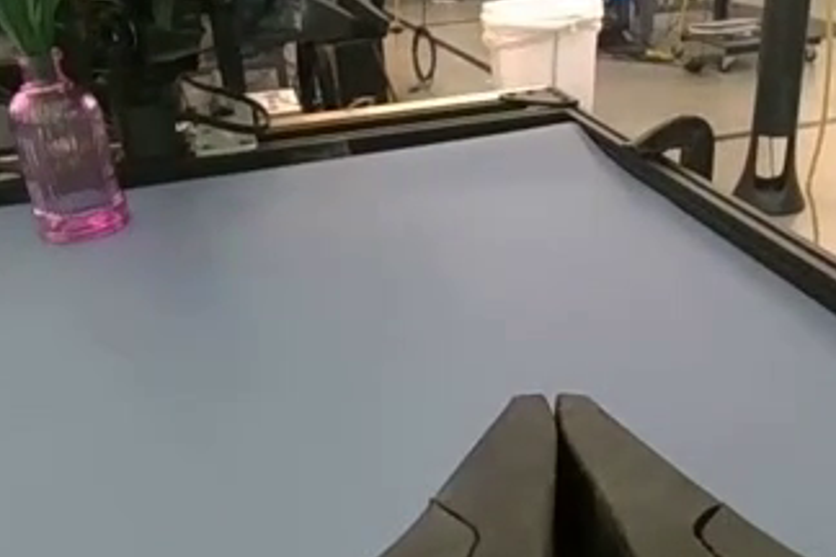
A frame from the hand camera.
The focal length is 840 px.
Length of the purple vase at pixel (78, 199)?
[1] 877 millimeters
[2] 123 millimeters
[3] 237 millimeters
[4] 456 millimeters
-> 2
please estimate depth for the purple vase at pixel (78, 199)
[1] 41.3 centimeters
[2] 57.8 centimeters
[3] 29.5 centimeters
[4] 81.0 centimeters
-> 2
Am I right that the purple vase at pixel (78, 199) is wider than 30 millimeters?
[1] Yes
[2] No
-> 1
